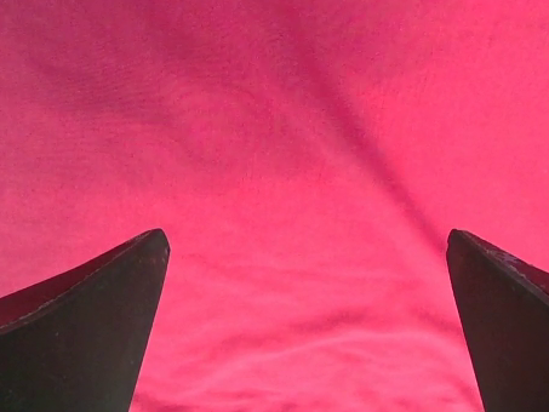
### Could you check which is nearer to the camera, pixel (444,95) or pixel (132,292)?
Pixel (132,292)

### How far is it from pixel (349,295) over to pixel (170,343) (centimeters)?
Approximately 9.7 cm

### depth from camera for pixel (125,355)
Report lengths in centimeters.
Approximately 12.2 cm

### Which is further off, pixel (376,303) or pixel (481,274)?
Pixel (376,303)

